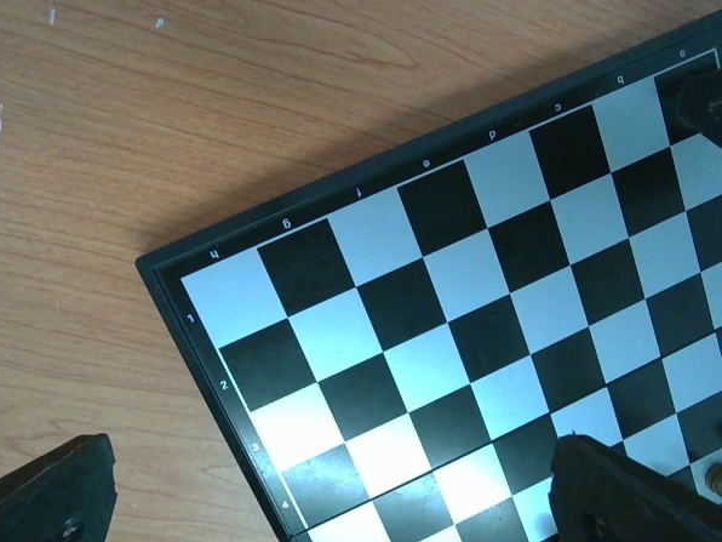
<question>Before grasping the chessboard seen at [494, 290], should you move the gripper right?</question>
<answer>yes</answer>
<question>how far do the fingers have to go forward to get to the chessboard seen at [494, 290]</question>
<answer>The chessboard seen at [494, 290] is 120 millimeters ahead.</answer>
